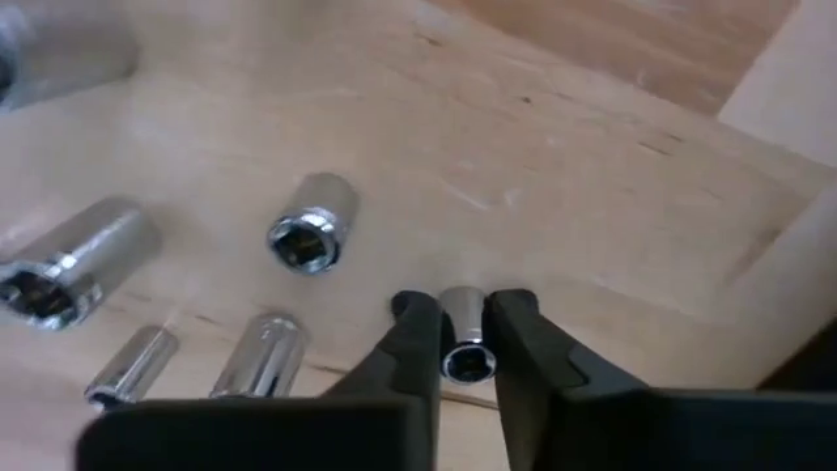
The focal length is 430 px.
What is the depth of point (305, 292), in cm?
10.7
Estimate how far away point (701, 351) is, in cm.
11.4
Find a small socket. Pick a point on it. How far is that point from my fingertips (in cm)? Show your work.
Where the fingertips would meet: at (467, 308), depth ≈ 10.9 cm
Small socket: at (463, 343), depth ≈ 9.2 cm
Forward = object depth - fingertip depth = 9.2 - 10.9 = -1.7 cm
Right of the fingertips ≈ -0.2 cm
Down from the fingertips ≈ 0.5 cm
Distance = √(forward² + right² + down²) = √((-1.7)² + (-0.2)² + 0.5²) = 1.8 cm
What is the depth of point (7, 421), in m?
0.136
